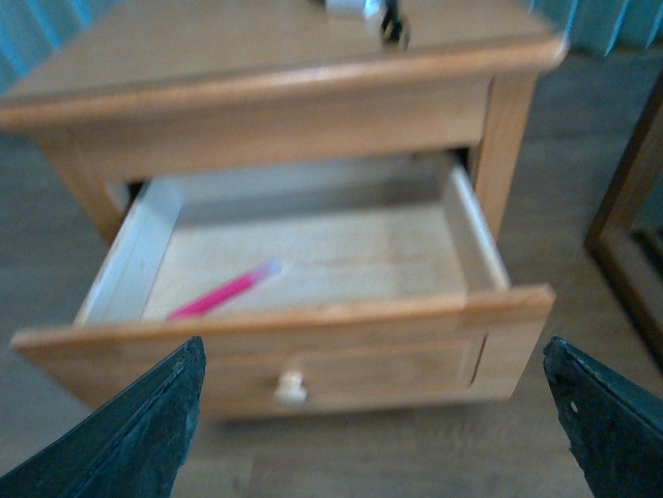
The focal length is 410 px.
depth of point <397, 272>
Use cm.
Answer:
43 centimeters
Point <64, 159> — depth (cm)?
Answer:
38 centimeters
I want to know how far point <209, 275> is from the camera. Use cm.
Answer:
45 centimeters
Tell me how far into the scene point <391, 385> sits, measured from the camera. Use cm.
Answer:
33 centimeters
Need depth of point <498, 365> from the camera. Use cm.
Answer:
32 centimeters
